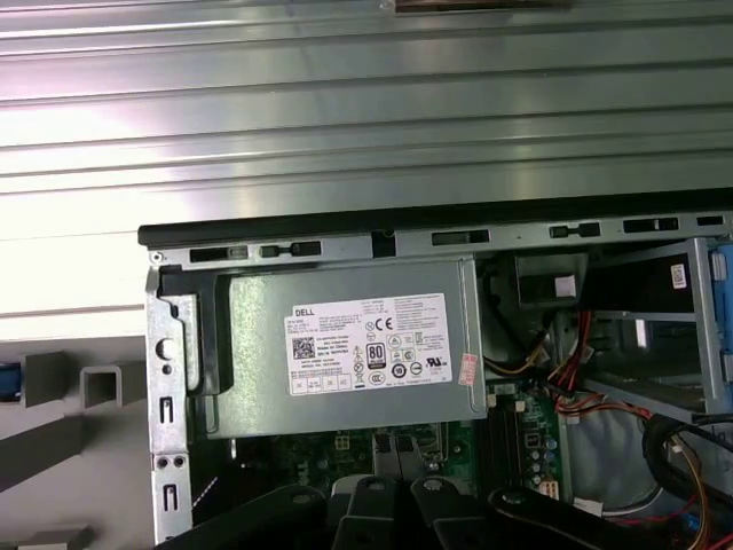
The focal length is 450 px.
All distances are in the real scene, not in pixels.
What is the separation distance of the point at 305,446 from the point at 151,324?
0.621 feet

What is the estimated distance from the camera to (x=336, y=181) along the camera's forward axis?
1.241 ft

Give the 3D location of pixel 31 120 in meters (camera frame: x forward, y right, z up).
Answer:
(0.378, -0.283, 0.135)

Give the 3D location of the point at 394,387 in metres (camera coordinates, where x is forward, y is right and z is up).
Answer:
(0.214, 0.013, -0.050)

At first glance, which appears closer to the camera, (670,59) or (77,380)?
(77,380)

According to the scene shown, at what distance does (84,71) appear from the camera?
0.381 meters

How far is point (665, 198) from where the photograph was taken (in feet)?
0.696

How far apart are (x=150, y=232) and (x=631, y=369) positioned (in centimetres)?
35.8

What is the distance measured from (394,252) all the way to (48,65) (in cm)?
37.2

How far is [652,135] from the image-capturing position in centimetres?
38.6

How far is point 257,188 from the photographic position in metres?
0.377

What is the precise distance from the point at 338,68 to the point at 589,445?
37.7 cm

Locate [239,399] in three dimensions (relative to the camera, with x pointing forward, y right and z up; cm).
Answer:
(21.3, -6.0, -5.6)

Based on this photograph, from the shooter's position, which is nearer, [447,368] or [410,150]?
[447,368]

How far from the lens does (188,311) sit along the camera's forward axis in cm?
20.1

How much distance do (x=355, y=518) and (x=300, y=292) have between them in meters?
0.131

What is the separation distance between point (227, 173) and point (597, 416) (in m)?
0.365

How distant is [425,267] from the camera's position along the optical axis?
0.217 metres

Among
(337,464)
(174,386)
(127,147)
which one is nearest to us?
(174,386)

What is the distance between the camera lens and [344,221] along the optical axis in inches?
8.16

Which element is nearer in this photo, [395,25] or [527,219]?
[527,219]

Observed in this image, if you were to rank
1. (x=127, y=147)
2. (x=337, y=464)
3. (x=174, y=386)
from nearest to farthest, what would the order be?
1. (x=174, y=386)
2. (x=337, y=464)
3. (x=127, y=147)

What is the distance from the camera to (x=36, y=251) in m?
0.371
